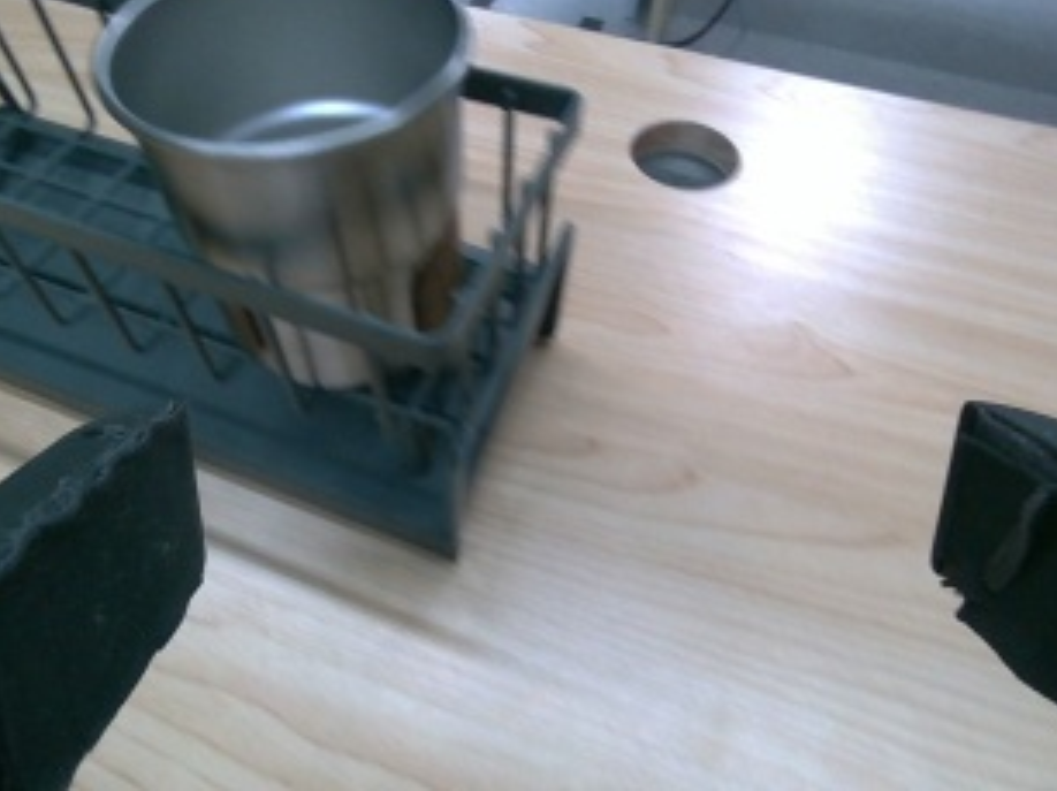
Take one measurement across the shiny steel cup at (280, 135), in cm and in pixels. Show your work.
Real size ≈ 6.5 cm
Edge pixels: (125, 125), (456, 147)
Apparent size = sqrt((456 - 125)^2 + (147 - 125)^2) = 332 px
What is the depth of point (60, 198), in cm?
26.8
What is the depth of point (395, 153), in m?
0.14
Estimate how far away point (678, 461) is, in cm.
24.7
